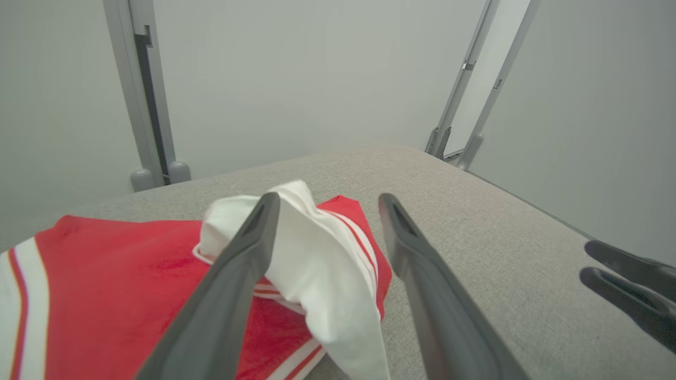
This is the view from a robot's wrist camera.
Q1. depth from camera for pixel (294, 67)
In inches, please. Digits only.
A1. 23.3

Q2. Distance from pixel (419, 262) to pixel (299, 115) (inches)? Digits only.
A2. 24.9

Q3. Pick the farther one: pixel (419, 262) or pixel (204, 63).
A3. pixel (204, 63)

